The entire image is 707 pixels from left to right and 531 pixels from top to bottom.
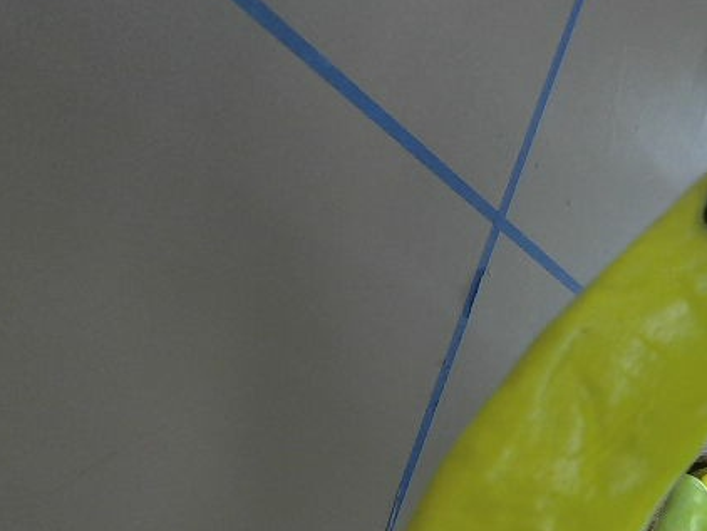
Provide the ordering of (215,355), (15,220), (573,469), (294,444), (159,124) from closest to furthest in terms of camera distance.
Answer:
1. (573,469)
2. (15,220)
3. (159,124)
4. (215,355)
5. (294,444)

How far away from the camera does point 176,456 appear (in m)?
0.39

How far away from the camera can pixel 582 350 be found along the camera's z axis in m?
0.15

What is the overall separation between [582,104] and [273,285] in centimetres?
33.6

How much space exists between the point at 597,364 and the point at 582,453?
18 mm

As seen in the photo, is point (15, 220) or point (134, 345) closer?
point (15, 220)

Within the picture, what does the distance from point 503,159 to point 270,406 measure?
0.25 metres

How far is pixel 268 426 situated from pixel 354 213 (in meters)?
0.13

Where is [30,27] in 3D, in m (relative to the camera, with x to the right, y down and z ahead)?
(-0.127, -0.094, 0.314)

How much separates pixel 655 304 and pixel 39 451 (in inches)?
11.08

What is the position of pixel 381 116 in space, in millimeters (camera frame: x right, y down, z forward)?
(16, -88, 461)

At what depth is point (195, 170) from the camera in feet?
1.24

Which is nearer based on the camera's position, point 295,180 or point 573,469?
point 573,469

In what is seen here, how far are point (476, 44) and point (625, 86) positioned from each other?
22.1 cm

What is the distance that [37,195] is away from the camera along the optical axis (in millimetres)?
325

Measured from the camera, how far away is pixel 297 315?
438mm

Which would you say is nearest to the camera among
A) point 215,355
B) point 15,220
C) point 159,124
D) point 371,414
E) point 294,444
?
point 15,220

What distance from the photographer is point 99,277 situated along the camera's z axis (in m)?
0.35

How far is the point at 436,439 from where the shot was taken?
55.0 centimetres

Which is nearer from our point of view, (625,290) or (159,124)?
(625,290)

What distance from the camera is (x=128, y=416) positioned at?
0.37 meters

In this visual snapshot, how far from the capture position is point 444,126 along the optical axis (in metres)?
0.51

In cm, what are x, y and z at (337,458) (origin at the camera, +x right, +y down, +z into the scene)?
(-1.0, 11.9, 47.9)
